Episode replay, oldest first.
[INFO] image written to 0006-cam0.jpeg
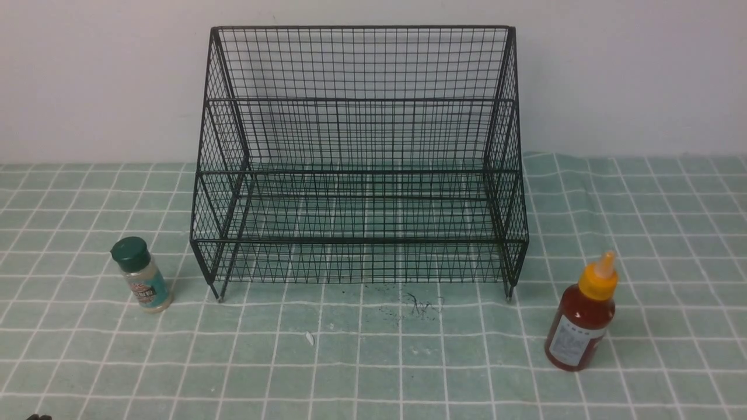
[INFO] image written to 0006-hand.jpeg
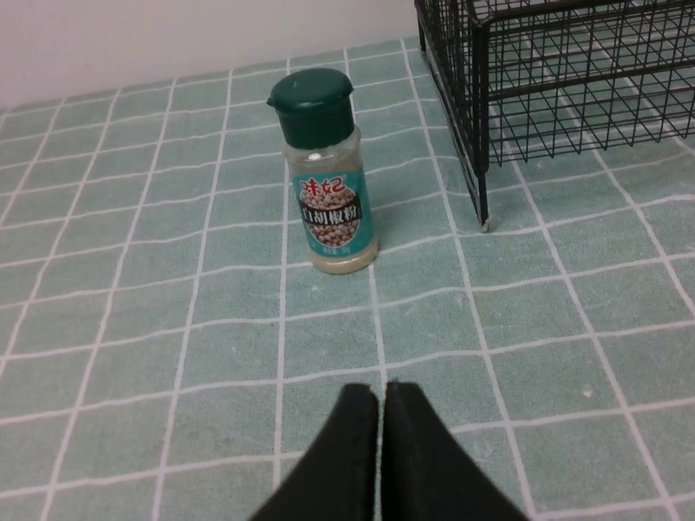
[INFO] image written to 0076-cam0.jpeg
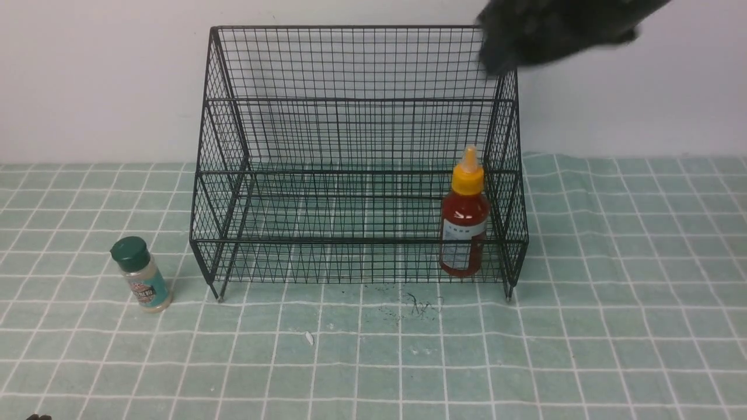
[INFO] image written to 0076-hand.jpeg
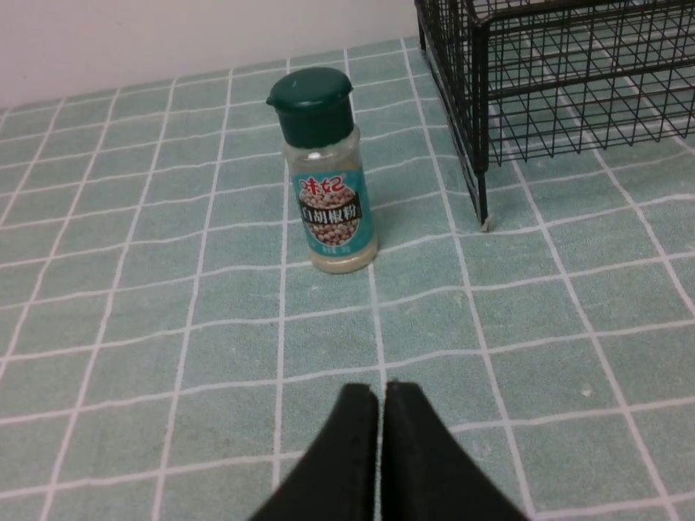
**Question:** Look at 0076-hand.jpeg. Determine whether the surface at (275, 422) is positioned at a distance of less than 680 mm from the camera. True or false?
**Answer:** true

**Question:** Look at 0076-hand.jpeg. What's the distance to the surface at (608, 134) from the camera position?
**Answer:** 408 mm

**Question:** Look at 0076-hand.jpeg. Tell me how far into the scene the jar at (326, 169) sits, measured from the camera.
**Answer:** 304 mm

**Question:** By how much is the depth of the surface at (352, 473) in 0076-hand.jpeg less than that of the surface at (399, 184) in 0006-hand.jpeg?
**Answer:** 317 mm

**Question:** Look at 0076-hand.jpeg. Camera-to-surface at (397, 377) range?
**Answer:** 290 mm

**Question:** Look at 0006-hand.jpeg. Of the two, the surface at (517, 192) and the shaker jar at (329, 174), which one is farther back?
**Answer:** the surface at (517, 192)

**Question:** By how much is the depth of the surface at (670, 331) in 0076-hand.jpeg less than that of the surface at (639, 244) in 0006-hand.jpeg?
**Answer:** 44 mm

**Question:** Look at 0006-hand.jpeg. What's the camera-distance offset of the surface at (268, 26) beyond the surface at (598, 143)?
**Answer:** 134 mm

